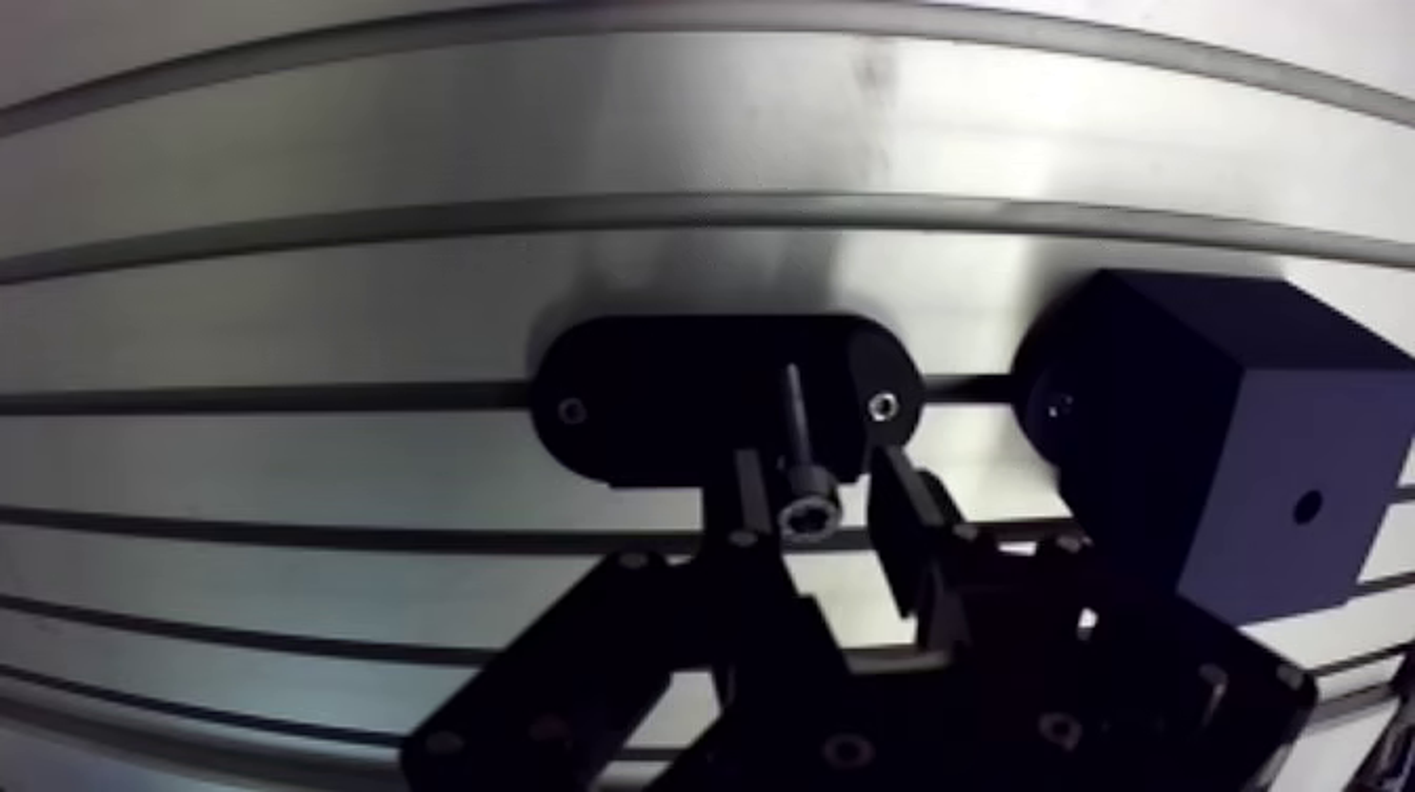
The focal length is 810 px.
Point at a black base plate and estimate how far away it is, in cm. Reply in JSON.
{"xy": [655, 388], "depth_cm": 20.7}
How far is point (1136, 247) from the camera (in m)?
0.200
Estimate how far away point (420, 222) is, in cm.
20.7
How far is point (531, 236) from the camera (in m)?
0.203
